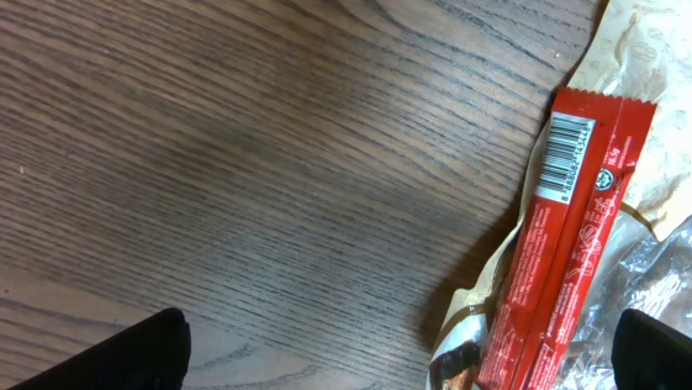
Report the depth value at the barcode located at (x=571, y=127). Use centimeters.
about 15 centimeters
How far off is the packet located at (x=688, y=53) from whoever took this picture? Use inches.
about 5 inches
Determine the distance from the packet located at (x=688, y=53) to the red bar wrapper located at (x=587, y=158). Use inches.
about 2 inches
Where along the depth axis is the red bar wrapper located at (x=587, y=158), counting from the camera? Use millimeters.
about 145 millimeters
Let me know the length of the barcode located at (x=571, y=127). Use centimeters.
about 3 centimeters
